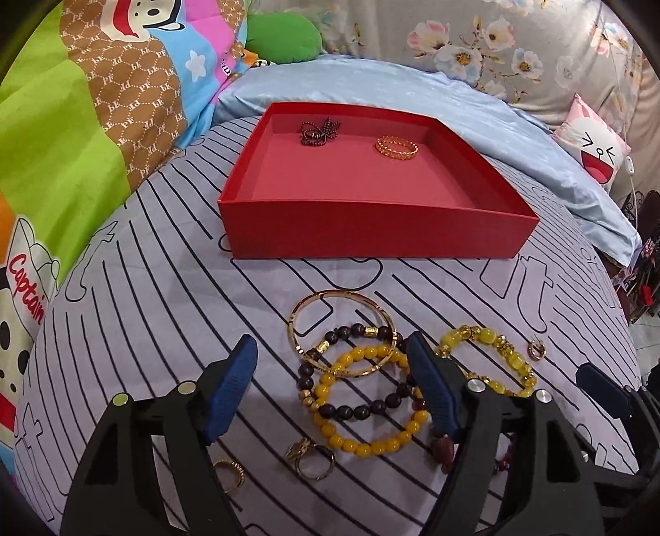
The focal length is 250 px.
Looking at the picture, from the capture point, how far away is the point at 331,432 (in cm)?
10.5

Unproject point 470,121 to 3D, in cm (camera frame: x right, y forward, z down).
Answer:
(29.5, 40.7, -30.9)

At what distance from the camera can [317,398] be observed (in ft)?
0.382

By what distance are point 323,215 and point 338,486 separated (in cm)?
14.7

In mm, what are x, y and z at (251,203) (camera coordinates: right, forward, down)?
(-43, 132, -35)

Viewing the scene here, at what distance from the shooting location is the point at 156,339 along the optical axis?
0.415ft

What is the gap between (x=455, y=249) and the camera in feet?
0.576

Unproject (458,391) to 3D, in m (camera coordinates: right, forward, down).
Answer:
(0.043, 0.069, 0.041)

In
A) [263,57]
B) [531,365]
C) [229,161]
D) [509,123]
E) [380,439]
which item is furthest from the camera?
[263,57]

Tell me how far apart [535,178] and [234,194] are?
1.708 ft

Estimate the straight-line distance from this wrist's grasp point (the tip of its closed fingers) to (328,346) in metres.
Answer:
0.012

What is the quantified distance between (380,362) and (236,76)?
0.650m

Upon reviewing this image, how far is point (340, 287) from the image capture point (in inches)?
6.38

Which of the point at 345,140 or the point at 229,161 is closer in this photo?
the point at 229,161

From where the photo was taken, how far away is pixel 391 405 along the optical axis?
0.109 metres

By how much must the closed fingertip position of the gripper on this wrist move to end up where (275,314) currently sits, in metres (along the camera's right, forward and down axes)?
(-0.032, 0.017, -0.007)

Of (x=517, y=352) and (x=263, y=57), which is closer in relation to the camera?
(x=517, y=352)

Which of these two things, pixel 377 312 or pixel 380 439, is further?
pixel 377 312

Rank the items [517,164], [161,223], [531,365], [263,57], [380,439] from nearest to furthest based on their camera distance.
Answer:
[380,439] → [531,365] → [161,223] → [517,164] → [263,57]

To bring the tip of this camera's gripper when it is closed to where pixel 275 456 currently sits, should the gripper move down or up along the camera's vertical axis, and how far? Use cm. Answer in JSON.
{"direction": "down", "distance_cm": 5.8}

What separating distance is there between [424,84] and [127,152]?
86.4 cm

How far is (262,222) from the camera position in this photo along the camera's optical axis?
0.470 ft

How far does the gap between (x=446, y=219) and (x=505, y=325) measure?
0.300 feet

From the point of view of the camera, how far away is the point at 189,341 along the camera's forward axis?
13.0cm

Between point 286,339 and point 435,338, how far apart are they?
3.59 inches

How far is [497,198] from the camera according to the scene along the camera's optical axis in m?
0.205

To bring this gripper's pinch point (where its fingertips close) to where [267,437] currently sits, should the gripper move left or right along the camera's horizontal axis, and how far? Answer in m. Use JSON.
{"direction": "left", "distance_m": 0.031}
